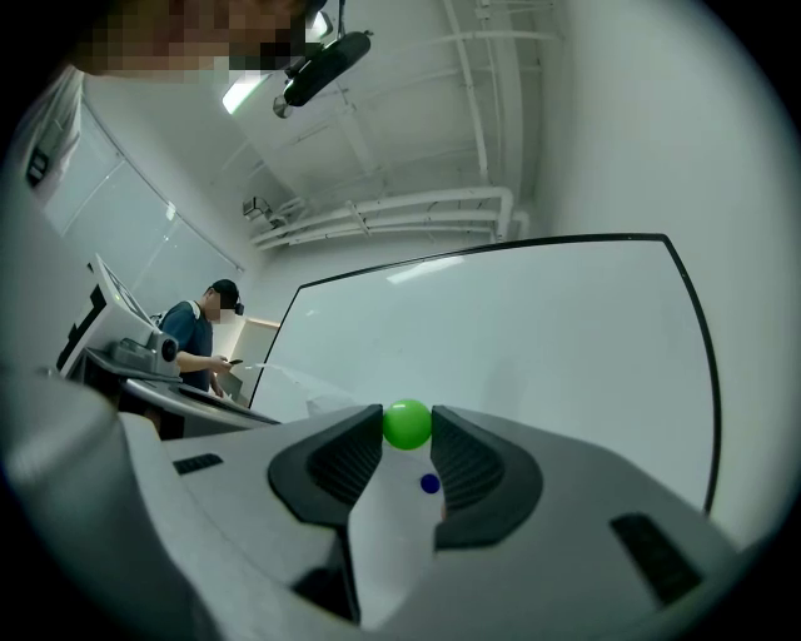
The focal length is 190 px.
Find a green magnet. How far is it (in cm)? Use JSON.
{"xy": [408, 422], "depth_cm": 9.1}
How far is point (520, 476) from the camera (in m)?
0.03
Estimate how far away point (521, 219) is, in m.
1.25
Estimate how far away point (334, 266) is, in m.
2.15
